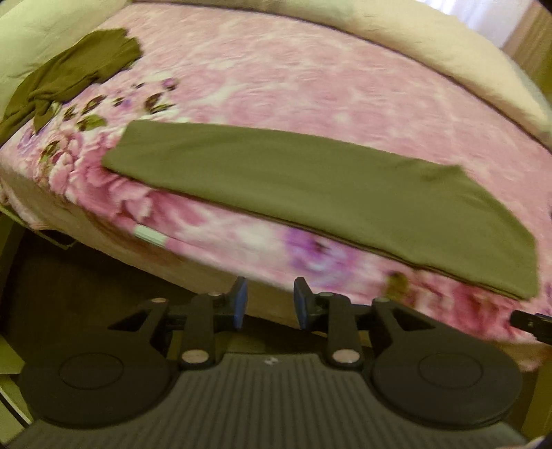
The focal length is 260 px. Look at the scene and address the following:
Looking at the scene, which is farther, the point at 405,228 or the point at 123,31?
the point at 123,31

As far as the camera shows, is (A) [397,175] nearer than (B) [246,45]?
Yes

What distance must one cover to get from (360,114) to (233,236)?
33.9 centimetres

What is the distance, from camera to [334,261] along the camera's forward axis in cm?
31.9

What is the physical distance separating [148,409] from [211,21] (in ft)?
2.719

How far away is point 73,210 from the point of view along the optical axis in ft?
1.148

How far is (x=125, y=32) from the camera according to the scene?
51.6cm

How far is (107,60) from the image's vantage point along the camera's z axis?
0.435m

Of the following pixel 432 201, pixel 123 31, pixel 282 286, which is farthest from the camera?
pixel 123 31

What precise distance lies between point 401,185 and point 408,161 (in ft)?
0.180

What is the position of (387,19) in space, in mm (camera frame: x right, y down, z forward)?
(354, -612, 541)

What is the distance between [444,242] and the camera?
0.338m

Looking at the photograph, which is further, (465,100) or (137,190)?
(465,100)

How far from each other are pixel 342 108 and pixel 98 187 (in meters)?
0.447

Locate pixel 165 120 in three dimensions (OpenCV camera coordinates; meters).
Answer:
(-0.179, -0.170, 0.389)

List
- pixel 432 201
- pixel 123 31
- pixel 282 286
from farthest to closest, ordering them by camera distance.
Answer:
1. pixel 123 31
2. pixel 432 201
3. pixel 282 286

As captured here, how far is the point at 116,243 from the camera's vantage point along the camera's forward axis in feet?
1.318

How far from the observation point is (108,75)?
0.426 metres

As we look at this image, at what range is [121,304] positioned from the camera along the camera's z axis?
74.6 cm

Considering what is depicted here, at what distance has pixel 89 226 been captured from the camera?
0.382m

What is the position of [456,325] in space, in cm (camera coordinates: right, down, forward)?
(28.4, 16.1, 29.3)

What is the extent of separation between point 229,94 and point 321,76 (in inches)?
8.16

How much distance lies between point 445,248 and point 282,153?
11.68 inches
